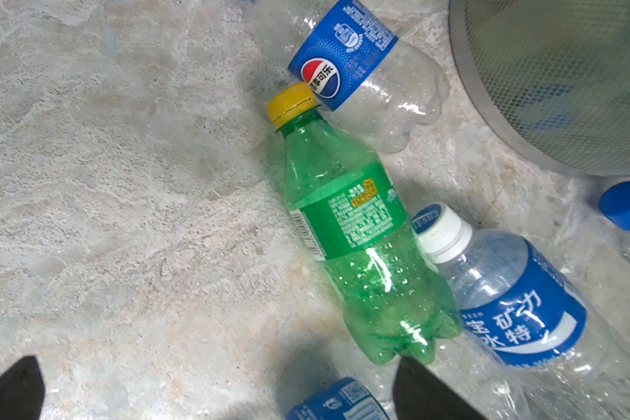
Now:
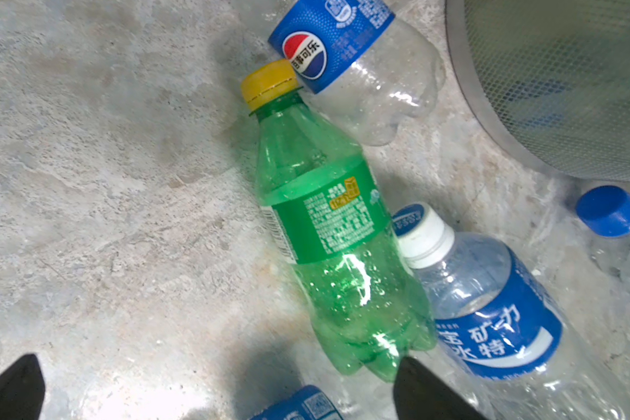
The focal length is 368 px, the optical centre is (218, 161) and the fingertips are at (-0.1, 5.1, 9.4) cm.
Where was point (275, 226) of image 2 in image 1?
[304, 227]
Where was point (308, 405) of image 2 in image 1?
[345, 392]
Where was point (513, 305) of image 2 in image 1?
[533, 291]
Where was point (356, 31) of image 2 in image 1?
[364, 54]
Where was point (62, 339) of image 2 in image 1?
[120, 337]
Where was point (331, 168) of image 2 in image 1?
[350, 172]
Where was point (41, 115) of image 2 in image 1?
[98, 143]
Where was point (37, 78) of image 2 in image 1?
[94, 112]
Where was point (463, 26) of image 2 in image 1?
[466, 43]
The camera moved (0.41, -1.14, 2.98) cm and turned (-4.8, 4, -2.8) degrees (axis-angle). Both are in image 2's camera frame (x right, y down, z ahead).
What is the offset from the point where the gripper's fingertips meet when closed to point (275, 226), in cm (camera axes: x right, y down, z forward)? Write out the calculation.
Match in image 1: (304, 227)
Lens distortion: small
Corrected for the turn = (304, 227) rotated by (4.8, -4, 2.8) degrees = (274, 198)
Shift in y = 198 - 226 = -28 px
Pixels from centre = 198 - 161 = 37 px
Depth = (focal length × move down - pixels from centre × move ahead) / shift = (368 × (-1.14) - 37 × 2.98) / (-28) = (-419.52 - 110.26) / (-28) = -529.78 / (-28) = 18.9 cm
Right of the camera ≈ 2.9 cm
Down from the camera ≈ 3.1 cm
Offset = (right, down, depth) - fingertips = (2.9, 3.1, 18.9) - (-0.1, 5.1, 9.4) = (3.0, -2.0, 9.5) cm
Between the fingers? no
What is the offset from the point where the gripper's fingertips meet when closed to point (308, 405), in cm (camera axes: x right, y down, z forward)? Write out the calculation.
Match in image 1: (345, 392)
Lens distortion: small
Corrected for the turn = (345, 392) rotated by (4.8, -4, 2.8) degrees = (302, 352)
Shift in y = 352 - 405 = -53 px
Pixels from centre = 352 - 161 = 191 px
Depth = (focal length × move down - pixels from centre × move ahead) / shift = (368 × (-1.14) - 191 × 2.98) / (-53) = (-419.52 - 569.18) / (-53) = -988.7 / (-53) = 18.7 cm
Right of the camera ≈ 4.6 cm
Down from the camera ≈ 11.6 cm
Offset = (right, down, depth) - fingertips = (4.6, 11.6, 18.7) - (-0.1, 5.1, 9.4) = (4.7, 6.5, 9.3) cm
Between the fingers? no
